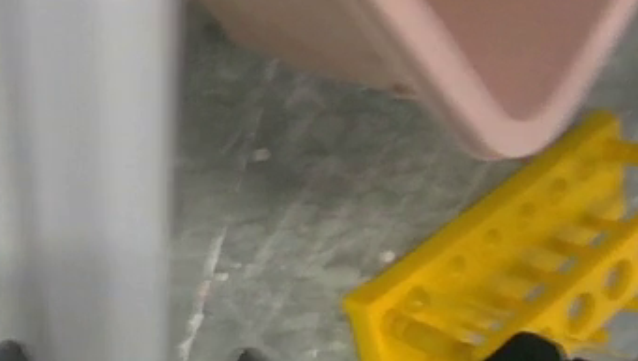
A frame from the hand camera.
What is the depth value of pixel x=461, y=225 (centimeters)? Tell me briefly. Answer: The estimated depth of pixel x=461, y=225 from the camera is 48.7 centimeters.
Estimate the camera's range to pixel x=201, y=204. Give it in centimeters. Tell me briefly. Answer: The camera is separated from pixel x=201, y=204 by 36.6 centimeters.
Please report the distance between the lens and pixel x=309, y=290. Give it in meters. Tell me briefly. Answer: Measured from the camera, pixel x=309, y=290 is 0.424 meters away.
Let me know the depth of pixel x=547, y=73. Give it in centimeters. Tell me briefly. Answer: From the lens, pixel x=547, y=73 is about 28.0 centimeters away.
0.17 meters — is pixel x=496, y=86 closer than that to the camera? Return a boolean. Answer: false
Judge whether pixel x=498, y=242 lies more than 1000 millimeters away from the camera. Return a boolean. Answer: false
